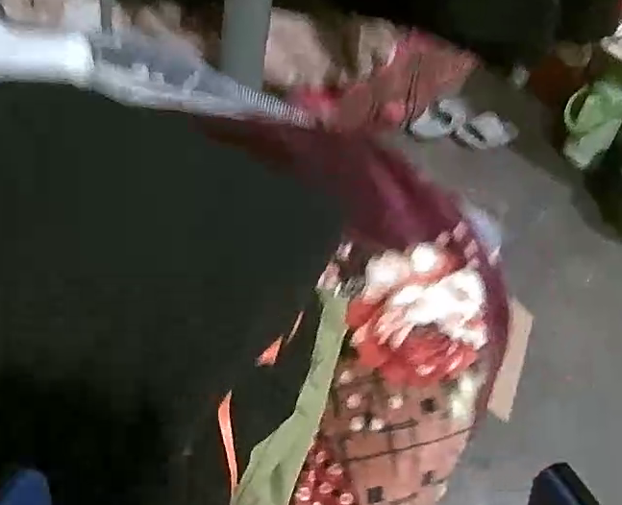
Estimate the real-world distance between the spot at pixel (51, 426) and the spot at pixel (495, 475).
102.7 centimeters
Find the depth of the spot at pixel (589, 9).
59.4 centimeters
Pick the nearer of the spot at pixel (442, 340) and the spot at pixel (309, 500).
the spot at pixel (309, 500)
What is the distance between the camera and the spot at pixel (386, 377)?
42.3 centimeters
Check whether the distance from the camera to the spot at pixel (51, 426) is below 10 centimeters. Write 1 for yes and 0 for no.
0
